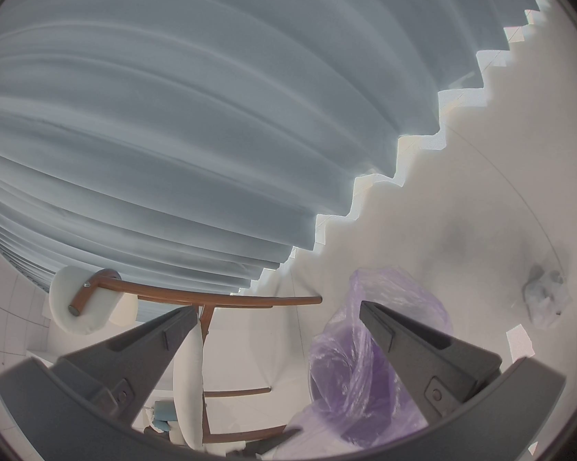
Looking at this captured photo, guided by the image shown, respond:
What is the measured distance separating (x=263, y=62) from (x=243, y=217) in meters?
0.394

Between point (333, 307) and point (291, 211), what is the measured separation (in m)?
0.357

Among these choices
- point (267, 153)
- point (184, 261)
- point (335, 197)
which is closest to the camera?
point (267, 153)

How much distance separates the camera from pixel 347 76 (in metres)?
0.276

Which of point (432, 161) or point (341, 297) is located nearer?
point (432, 161)

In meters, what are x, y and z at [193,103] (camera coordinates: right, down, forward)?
(-0.188, -0.253, 0.277)

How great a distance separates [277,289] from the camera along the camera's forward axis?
2.776ft

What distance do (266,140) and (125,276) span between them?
1075 mm

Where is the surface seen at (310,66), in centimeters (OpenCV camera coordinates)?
(4.3, -28.7, 23.8)

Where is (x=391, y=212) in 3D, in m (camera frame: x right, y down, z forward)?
(0.299, -0.048, 0.471)

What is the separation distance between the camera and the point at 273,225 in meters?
0.575

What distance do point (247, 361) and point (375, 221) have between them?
1033mm

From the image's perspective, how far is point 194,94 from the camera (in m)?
0.271

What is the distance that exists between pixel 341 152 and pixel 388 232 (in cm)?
26.0

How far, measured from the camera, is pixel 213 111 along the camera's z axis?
0.301m

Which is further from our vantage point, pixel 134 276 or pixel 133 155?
pixel 134 276

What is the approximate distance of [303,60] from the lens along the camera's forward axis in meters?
0.229

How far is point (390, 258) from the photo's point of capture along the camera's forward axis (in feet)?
1.477

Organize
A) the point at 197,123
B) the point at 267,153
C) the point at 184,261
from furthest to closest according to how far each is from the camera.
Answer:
the point at 184,261 > the point at 267,153 > the point at 197,123

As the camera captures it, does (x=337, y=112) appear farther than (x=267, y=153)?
No

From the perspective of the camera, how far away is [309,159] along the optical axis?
0.440 metres

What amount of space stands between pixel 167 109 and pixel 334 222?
0.602m

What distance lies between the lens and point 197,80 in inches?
9.87
